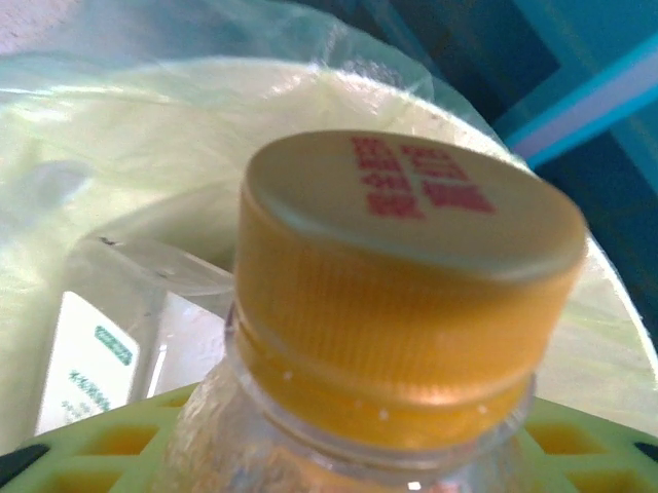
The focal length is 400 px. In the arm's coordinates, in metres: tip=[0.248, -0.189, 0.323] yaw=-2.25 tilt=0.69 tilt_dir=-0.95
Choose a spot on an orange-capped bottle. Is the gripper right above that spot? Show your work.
Orange-capped bottle: at (401, 308)
Spot straight below the gripper: (336, 399)
Error right in the picture ~ -0.004 m
Error up in the picture ~ 0.017 m
Picture right, in the arm's axes = (cos(yaw), sin(yaw)) = (cos(-2.25), sin(-2.25)) = (-0.628, -0.778)
Picture up, in the arm's axes = (-sin(yaw), cos(yaw)) = (0.778, -0.628)
Move = error right * picture right + error up * picture up = -0.004 * (-0.628, -0.778) + 0.017 * (0.778, -0.628) = (0.016, -0.008) m
New position = tip + move = (0.248, -0.189) + (0.016, -0.008) = (0.264, -0.197) m
Length of the move = sqrt(0.016**2 + (-0.008)**2) = 0.018 m
Lined up (within 0.02 m)? 0.018 < 0.02, so yes
